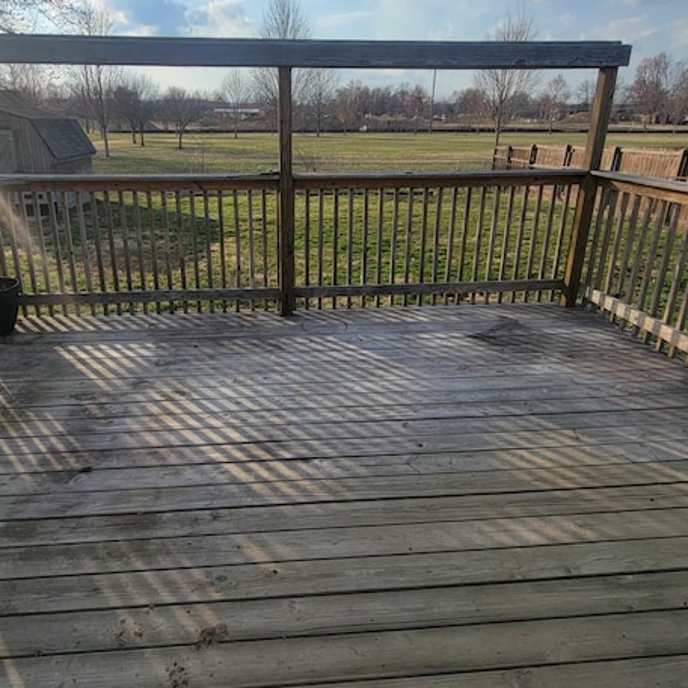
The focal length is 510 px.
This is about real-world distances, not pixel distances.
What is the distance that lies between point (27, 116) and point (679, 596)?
1094 cm

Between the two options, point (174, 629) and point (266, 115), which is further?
point (266, 115)

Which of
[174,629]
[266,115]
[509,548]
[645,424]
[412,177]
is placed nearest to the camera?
[174,629]

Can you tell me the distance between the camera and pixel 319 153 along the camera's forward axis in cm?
2077

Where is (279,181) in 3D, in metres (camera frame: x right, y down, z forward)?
(-0.45, -1.13, 3.42)

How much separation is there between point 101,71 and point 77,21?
8.71m

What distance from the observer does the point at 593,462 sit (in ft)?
7.62

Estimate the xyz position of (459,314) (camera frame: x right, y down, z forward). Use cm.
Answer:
(85, -24, 395)

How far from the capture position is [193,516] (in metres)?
1.86

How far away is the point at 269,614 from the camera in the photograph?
60.2 inches

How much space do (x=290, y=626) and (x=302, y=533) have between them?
36 centimetres

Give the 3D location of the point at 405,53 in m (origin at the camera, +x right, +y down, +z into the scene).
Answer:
(0.37, -1.82, 3.10)

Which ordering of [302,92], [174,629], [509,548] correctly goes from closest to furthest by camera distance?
[174,629], [509,548], [302,92]

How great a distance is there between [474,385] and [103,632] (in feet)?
6.87

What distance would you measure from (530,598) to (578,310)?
9.66 feet

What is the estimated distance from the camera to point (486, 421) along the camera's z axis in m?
2.57

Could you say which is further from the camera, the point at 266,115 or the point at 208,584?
the point at 266,115

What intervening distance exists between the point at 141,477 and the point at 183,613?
2.22ft

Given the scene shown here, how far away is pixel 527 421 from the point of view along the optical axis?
102 inches

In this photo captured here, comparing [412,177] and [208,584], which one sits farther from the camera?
[412,177]

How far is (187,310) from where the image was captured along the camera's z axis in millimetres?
4073

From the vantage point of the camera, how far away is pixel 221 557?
67.0 inches

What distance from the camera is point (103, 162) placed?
17910mm
